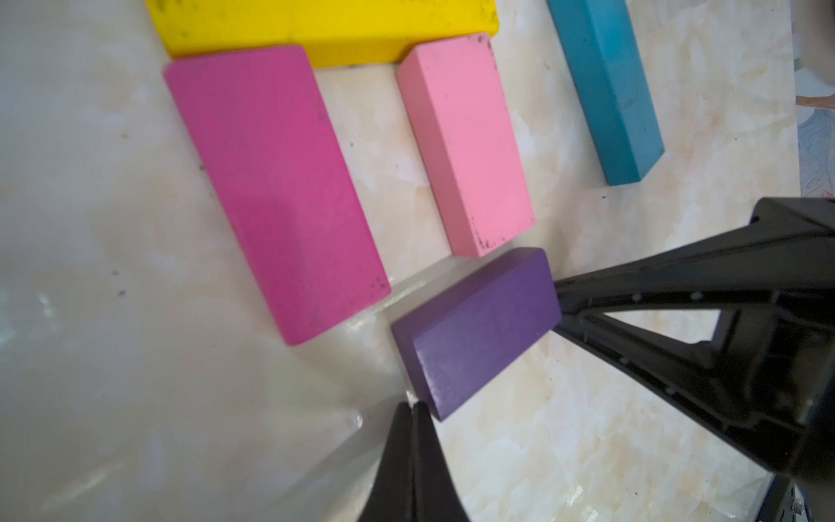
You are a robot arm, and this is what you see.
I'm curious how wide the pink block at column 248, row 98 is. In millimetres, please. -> 27 millimetres
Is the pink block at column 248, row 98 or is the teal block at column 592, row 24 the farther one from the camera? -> the teal block
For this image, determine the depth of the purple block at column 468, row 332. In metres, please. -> 0.087 metres
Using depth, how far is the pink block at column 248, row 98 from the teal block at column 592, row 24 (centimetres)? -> 13.1 centimetres
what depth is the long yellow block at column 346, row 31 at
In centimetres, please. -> 6.9 centimetres
